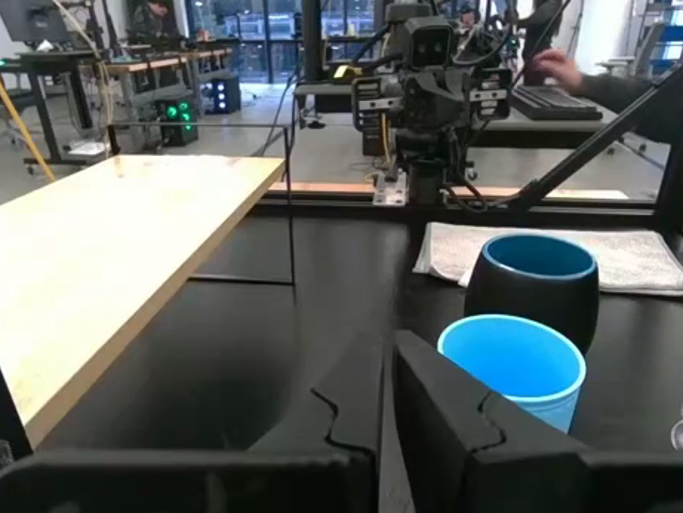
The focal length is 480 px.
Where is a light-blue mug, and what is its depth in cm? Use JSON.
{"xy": [511, 350], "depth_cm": 33.4}
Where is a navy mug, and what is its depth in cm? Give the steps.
Pixel: (508, 289)
Edge pixels: (476, 264), (597, 305)
Span in the image = √((597 − 476)² + (305 − 264)²) = 128 px
Real span ≈ 9.7 cm
Distance = focal length × real span / span in the image = 480 × 9.7 / 128 = 36.4 cm
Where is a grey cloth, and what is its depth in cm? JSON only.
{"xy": [640, 269], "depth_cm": 56.9}
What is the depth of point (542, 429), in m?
0.062
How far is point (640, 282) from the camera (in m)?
0.543
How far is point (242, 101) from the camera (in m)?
5.141
